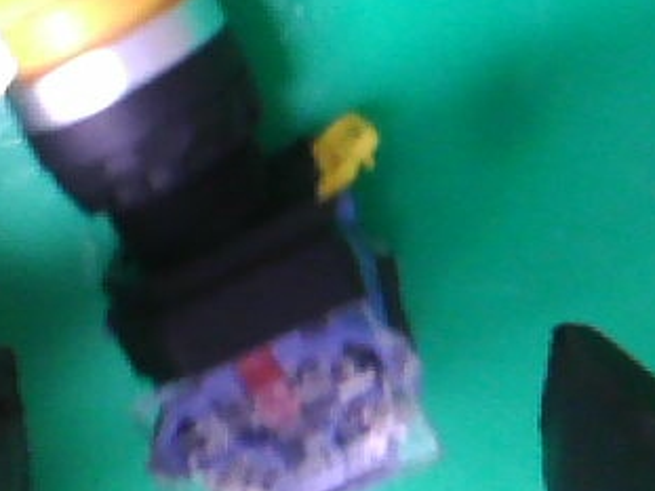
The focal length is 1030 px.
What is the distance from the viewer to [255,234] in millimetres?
128

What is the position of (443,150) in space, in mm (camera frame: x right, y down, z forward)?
(17, -14, 157)

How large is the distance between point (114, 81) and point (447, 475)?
0.293ft

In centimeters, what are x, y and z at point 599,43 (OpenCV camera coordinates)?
(4.0, -3.0, 15.3)

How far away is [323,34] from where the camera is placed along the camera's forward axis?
0.15m

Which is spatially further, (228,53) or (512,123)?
(512,123)

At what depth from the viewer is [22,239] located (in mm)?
159

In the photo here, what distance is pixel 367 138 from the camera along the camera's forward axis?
0.474ft

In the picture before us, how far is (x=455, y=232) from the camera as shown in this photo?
0.16 meters

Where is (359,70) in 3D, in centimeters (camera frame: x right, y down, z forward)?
(0.5, -2.6, 15.3)

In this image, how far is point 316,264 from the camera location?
128 millimetres

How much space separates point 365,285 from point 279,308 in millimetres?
11

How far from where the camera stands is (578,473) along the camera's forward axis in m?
0.11

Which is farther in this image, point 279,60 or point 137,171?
point 279,60

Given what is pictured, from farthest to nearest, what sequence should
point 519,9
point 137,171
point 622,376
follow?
point 519,9
point 137,171
point 622,376

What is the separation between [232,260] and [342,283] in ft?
0.04

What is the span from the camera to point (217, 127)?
0.419ft

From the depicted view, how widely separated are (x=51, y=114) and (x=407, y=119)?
0.187 ft

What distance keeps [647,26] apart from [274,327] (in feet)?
0.24

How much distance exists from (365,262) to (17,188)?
2.25 inches

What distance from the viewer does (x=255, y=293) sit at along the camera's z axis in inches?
5.07

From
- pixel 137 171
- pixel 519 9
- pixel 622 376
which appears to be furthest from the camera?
pixel 519 9
